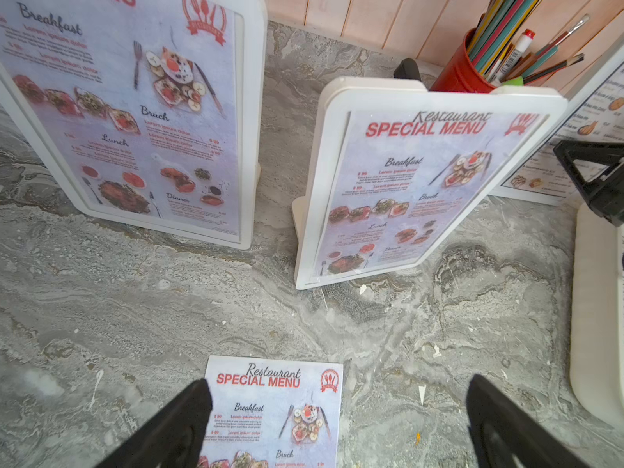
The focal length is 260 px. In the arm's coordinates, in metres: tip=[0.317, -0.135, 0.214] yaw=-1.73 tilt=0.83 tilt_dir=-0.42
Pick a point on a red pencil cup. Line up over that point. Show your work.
Red pencil cup: pixel (459, 78)
Spot straight below the gripper: (286, 352)
Offset right in the image ≈ 0.184 m
Offset up in the image ≈ 0.297 m
Image right, in the arm's axes = (cos(yaw), sin(yaw)) = (cos(-1.73), sin(-1.73)) = (-0.159, -0.987)
Image up, in the arm's axes = (-sin(yaw), cos(yaw)) = (0.987, -0.159)
Move = offset right × image right + offset up × image up = 0.184 × (-0.159, -0.987) + 0.297 × (0.987, -0.159) = (0.264, -0.229) m
Goal = tip + move = (0.317, -0.135) + (0.264, -0.229) = (0.581, -0.364) m
Length of the move = √(0.264² + (-0.229)²) = 0.349 m
Lined up already (within 0.02 m)? 0.349 ≥ 0.02, so no
